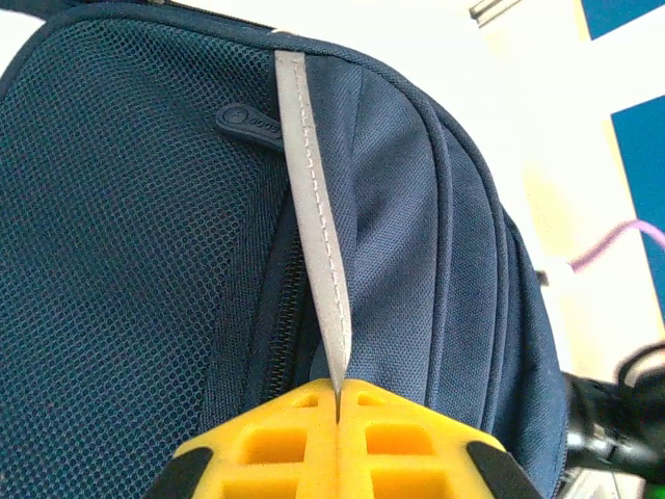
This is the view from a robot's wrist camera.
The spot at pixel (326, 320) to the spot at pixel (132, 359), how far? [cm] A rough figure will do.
about 6 cm

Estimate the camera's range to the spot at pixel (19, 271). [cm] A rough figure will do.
about 12 cm

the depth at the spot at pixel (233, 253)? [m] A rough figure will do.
about 0.13 m

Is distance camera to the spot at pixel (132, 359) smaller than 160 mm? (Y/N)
Y

